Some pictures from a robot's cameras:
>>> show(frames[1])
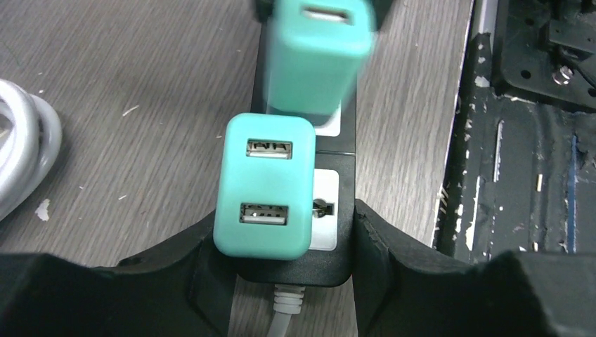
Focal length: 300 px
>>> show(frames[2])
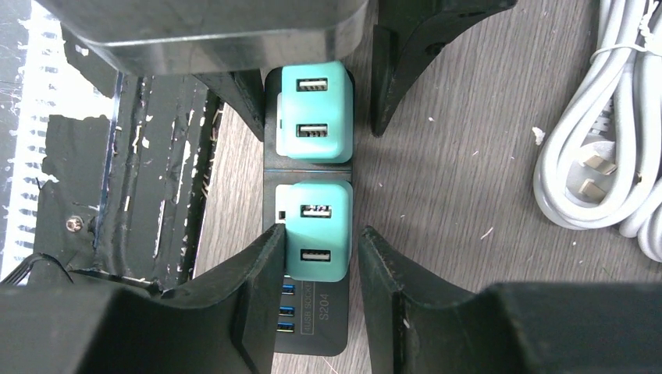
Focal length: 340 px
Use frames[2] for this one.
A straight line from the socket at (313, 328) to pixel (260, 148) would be 110 mm long.
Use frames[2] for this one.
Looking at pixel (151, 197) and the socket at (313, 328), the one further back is pixel (151, 197).
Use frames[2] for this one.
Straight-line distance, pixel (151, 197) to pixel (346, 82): 156 mm.
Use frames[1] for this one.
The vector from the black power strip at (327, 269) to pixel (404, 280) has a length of 54 mm.
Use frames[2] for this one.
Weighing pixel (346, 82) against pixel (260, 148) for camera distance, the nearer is pixel (346, 82).
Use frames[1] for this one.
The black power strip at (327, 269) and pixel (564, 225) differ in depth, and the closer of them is the black power strip at (327, 269).
